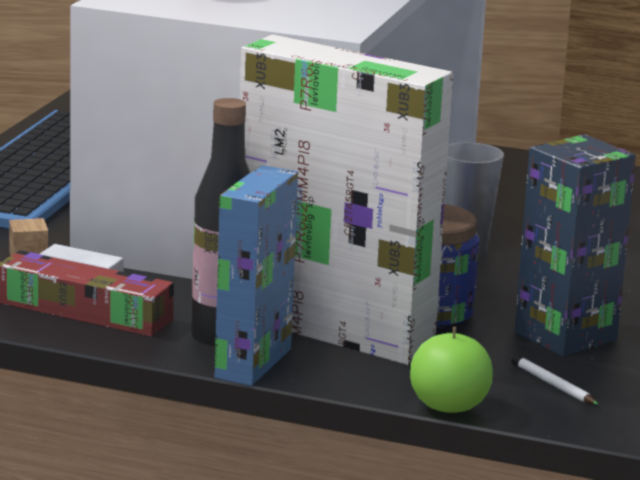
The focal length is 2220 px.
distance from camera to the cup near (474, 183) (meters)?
Roughly 2.28 metres.
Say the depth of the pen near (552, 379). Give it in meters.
Roughly 2.03 metres.
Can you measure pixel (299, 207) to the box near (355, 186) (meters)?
Roughly 0.07 metres.
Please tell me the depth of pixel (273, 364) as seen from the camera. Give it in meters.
Roughly 2.05 metres.
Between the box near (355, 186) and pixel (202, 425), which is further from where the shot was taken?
Pixel (202, 425).
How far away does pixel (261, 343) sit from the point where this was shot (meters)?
Roughly 2.01 metres.
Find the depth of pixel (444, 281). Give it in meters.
Roughly 2.12 metres.
